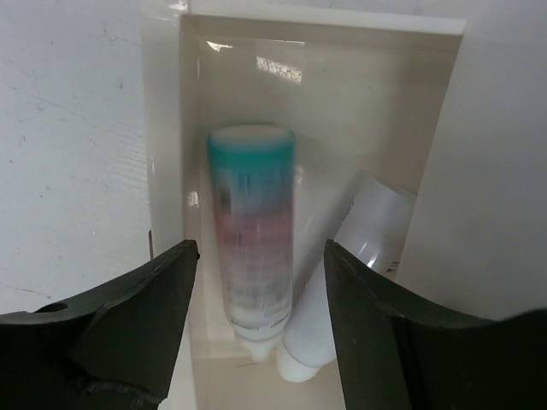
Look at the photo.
### aim check on the small cream open tray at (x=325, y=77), tolerance 2 centimeters
no

### aim check on the teal cap, tolerance 1 centimeter
no

### Is the gripper going to be short of the small cream open tray even after moving 6 centimeters in the direction it points?
yes

### For the next grasp on the white tube, shift left or shift right? Tell me briefly.
Right for the white tube.

### How far ahead of the fingertips is the teal cap, measured along the gripper's pointing direction? No need to be exact. Tell me briefly.
Approximately 3 centimeters.

